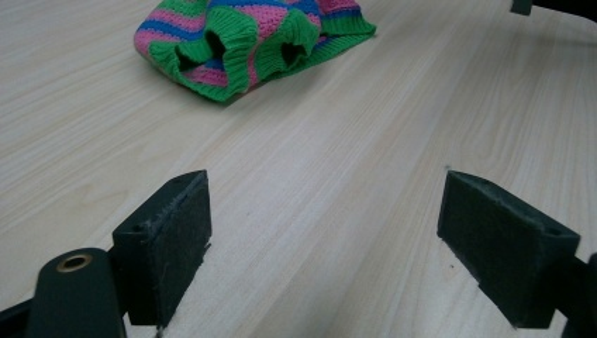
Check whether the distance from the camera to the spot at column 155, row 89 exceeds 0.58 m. no
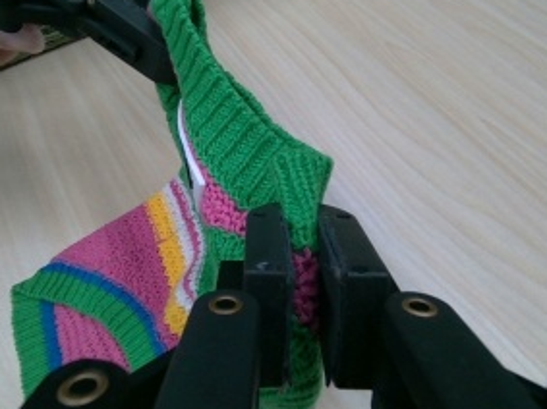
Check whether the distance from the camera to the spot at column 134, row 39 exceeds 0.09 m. yes
